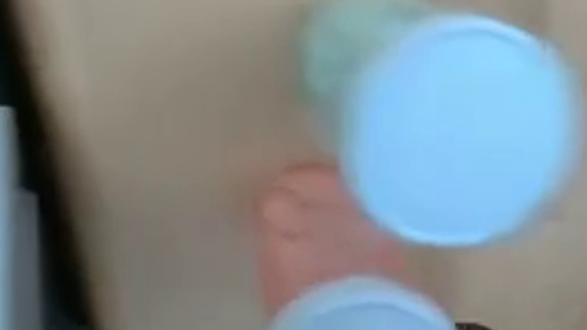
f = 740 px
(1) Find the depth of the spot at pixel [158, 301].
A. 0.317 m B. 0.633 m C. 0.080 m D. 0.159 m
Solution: D. 0.159 m
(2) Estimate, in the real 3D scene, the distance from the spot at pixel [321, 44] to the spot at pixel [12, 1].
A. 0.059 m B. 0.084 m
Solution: A. 0.059 m
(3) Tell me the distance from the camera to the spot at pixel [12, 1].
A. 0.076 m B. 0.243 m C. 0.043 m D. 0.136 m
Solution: D. 0.136 m
